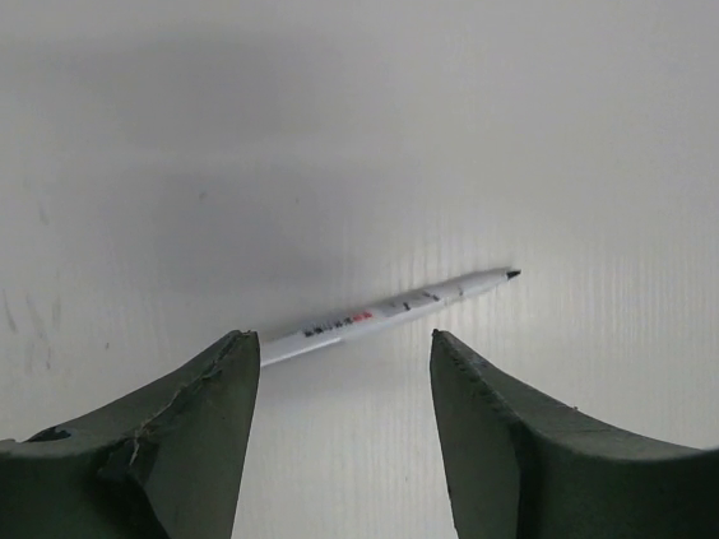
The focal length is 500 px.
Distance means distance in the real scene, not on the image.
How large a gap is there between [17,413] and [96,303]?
62mm

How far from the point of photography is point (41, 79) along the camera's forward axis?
0.200m

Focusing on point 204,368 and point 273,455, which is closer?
point 204,368

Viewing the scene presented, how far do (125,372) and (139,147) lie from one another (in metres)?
0.097

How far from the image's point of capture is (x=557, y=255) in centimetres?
22.5

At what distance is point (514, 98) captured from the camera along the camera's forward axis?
0.711 ft

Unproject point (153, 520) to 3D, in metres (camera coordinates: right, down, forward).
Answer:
(-0.029, 0.035, 0.067)

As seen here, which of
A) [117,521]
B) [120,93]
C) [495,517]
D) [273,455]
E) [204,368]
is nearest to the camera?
[117,521]

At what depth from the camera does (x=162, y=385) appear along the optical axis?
0.320 feet

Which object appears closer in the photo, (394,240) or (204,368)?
(204,368)

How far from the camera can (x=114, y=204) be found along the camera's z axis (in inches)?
8.14

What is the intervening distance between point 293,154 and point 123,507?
0.171 meters

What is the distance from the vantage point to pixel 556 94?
8.59 inches

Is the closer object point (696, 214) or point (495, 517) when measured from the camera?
point (495, 517)

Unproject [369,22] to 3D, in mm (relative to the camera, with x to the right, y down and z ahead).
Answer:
(4, -102, 209)

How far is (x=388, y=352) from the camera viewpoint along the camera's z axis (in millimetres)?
223

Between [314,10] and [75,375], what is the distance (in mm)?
186

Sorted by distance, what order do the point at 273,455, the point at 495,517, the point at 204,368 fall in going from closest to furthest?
the point at 495,517, the point at 204,368, the point at 273,455

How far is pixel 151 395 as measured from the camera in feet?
0.301

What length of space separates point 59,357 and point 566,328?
0.226 meters

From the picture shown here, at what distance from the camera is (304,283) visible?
217 millimetres

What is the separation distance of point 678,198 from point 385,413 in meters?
0.163

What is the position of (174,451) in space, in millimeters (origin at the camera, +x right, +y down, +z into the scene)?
(-29, 28, 76)
